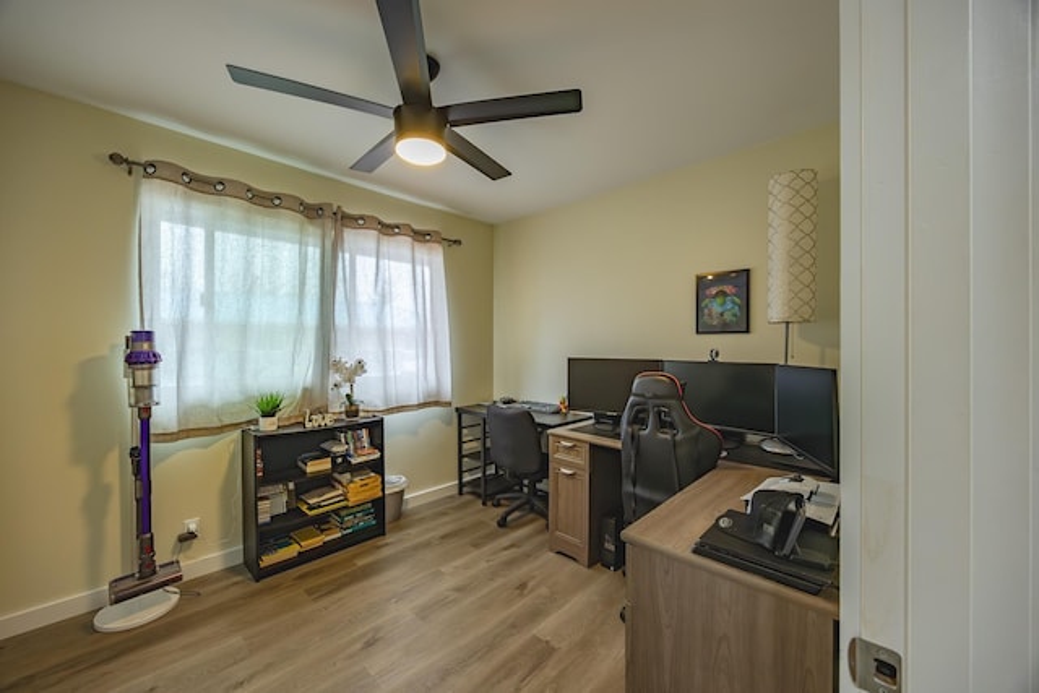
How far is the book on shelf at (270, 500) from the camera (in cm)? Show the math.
Endpoints: (268, 485), (268, 521)
Physical size ≈ 22.6 cm
Size in pixels = 521 - 485 = 36 px
Focal length ≈ 390 px
Depth = focal length · physical size / size in pixels = 390 · 22.6 / 36 = 244.8 cm
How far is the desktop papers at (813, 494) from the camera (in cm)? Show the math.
Endpoints: (741, 496), (838, 517)
Physical size ≈ 33.8 cm
Size in pixels = √((838 - 741)² + (517 - 496)²) = 99 px
Depth = focal length · physical size / size in pixels = 390 · 33.8 / 99 = 133.2 cm
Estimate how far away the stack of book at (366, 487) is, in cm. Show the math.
Endpoints: (344, 488), (382, 488)
Physical size ≈ 27.1 cm
Size in pixels = 382 - 344 = 38 px
Depth = focal length · physical size / size in pixels = 390 · 27.1 / 38 = 278.1 cm
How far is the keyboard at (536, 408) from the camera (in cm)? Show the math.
Endpoints: (518, 405), (561, 409)
Physical size ≈ 38.9 cm
Size in pixels = √((561 - 518)² + (409 - 405)²) = 43 px
Depth = focal length · physical size / size in pixels = 390 · 38.9 / 43 = 352.8 cm
